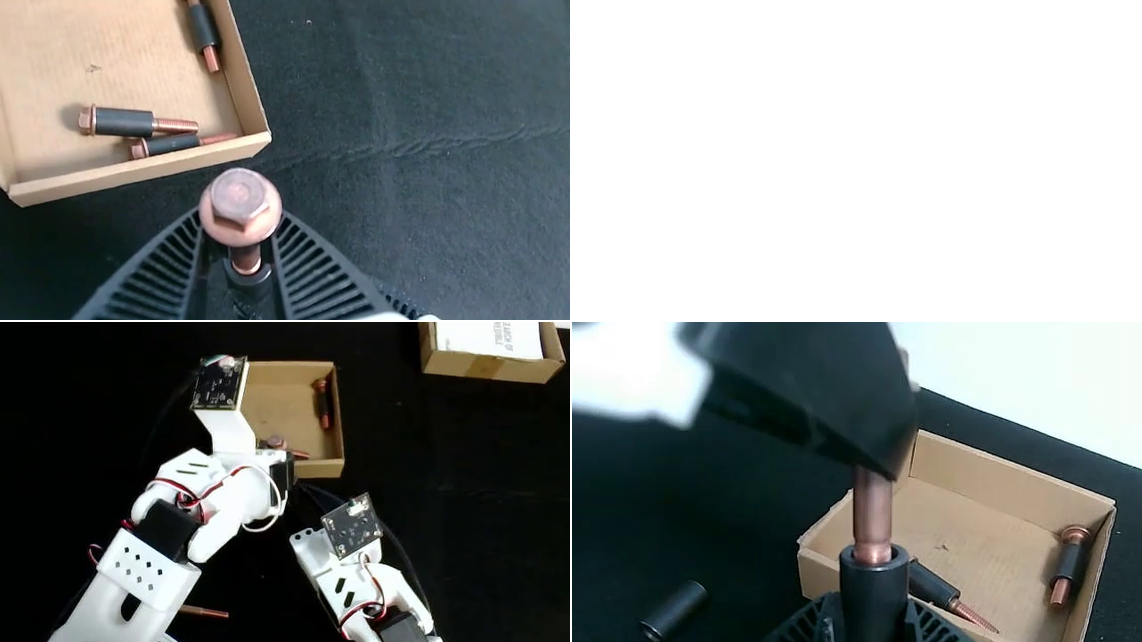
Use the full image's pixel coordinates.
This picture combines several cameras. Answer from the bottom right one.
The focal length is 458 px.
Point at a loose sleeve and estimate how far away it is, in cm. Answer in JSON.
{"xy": [673, 611], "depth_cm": 25.0}
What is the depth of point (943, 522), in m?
0.346
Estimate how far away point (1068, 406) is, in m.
0.441
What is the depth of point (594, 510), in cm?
31.2
